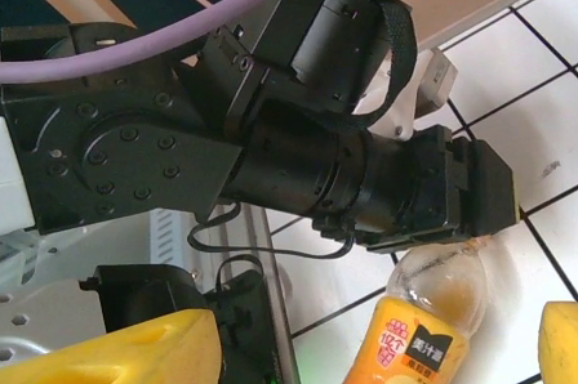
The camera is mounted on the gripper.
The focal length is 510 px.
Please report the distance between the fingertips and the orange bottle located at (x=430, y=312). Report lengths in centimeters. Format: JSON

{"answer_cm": 21.8}

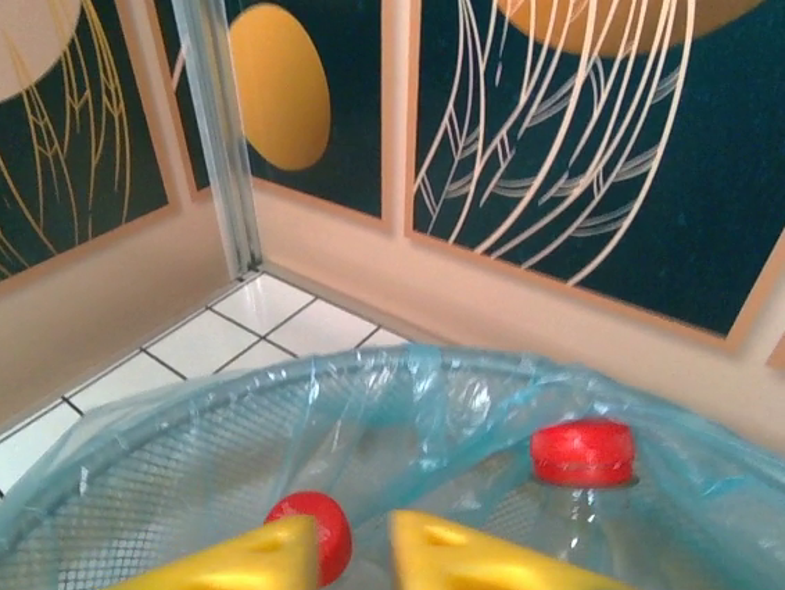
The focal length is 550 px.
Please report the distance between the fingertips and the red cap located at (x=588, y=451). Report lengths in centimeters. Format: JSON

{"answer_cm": 10.5}

